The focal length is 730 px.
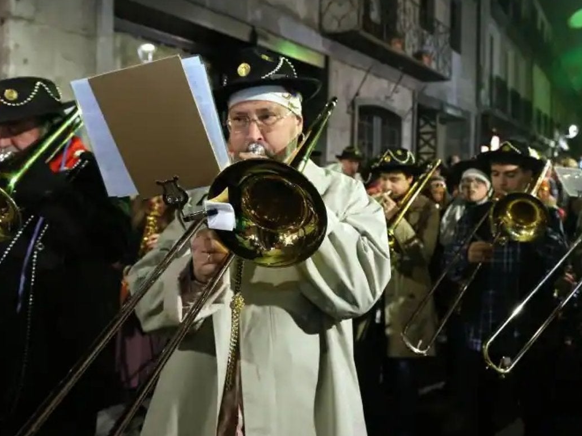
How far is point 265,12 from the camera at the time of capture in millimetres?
12007

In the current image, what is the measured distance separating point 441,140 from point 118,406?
63.1ft

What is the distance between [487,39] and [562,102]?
1014 inches

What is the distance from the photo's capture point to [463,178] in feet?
21.2

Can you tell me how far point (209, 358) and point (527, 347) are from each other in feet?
8.51

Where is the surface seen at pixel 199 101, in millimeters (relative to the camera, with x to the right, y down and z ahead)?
(-275, -353, 2207)

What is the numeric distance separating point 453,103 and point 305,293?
20.7m

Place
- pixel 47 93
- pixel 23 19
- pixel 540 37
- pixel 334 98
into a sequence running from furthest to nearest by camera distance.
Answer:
pixel 540 37 > pixel 23 19 > pixel 47 93 > pixel 334 98

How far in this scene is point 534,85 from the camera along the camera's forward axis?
120 feet

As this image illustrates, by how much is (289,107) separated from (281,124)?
85 millimetres

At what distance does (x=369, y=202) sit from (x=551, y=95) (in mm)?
43454

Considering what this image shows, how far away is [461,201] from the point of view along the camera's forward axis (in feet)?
21.1

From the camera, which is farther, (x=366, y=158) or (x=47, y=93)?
(x=366, y=158)

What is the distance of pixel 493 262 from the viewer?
4858 mm

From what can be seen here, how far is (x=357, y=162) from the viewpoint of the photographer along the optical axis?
9817mm

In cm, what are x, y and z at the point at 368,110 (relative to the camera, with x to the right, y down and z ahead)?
(182, -253, 1702)

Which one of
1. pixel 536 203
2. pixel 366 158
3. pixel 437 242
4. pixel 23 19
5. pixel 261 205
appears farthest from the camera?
pixel 366 158

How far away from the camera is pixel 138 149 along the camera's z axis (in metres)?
2.34

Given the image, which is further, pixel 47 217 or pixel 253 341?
pixel 47 217

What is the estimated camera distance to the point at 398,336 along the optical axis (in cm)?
573

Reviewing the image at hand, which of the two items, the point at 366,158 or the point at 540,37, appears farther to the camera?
the point at 540,37

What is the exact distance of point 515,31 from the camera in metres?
29.7

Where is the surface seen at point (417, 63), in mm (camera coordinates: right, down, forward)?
(3117, -3809, 17846)
